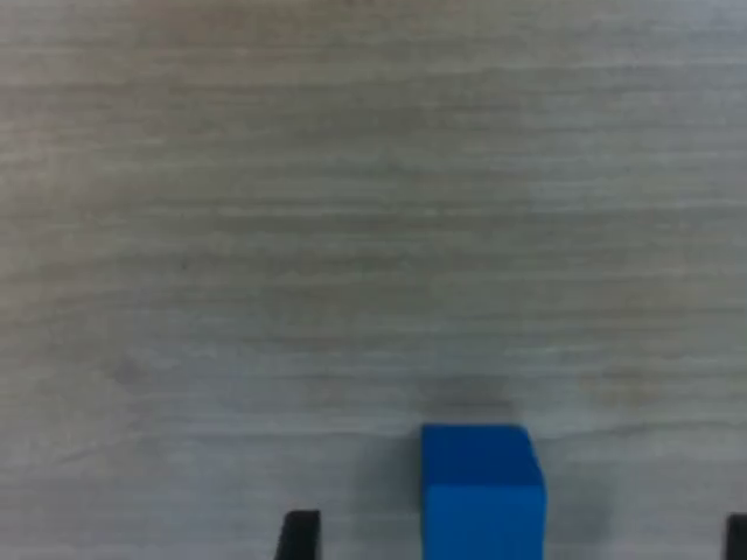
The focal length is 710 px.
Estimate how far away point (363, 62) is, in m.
0.145
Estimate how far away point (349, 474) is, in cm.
17.6
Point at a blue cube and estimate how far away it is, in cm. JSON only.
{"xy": [483, 483], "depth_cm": 14.7}
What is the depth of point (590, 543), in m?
0.183
